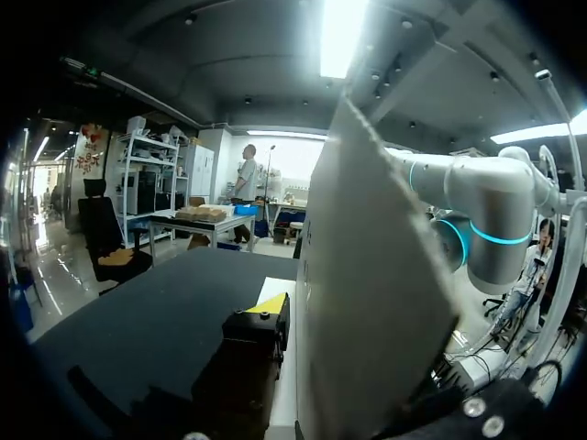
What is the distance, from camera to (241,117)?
406.4 centimetres

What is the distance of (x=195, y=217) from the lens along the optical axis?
1328 millimetres

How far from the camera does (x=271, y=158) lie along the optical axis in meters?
4.561

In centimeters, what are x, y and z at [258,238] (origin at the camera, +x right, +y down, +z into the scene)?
(-92.5, 25.7, 398.3)

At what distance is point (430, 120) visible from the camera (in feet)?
10.546

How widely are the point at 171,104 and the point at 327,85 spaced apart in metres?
3.094

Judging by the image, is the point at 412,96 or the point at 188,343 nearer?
the point at 188,343

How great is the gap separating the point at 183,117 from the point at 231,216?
128.59 inches

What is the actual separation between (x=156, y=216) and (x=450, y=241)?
1816 millimetres

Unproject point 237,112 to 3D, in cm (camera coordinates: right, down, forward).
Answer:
(-163.6, -287.5, 403.2)

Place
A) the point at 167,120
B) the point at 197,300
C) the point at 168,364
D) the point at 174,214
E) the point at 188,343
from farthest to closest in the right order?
the point at 167,120 > the point at 174,214 > the point at 197,300 > the point at 188,343 > the point at 168,364

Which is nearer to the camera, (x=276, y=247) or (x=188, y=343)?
(x=188, y=343)

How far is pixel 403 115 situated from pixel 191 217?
4603mm

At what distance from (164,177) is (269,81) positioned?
2.740 meters

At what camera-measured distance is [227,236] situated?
12.033 feet

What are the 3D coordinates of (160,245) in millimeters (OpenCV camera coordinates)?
(-2395, 316, 2623)

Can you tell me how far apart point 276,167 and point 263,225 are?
1.590 m

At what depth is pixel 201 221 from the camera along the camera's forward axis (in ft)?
4.383

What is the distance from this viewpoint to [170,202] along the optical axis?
2.841 m

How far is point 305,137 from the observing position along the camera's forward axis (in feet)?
15.135

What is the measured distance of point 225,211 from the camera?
1.537 m

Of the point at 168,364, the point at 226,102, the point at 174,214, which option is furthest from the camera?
the point at 226,102

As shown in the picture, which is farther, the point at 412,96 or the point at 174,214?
the point at 412,96
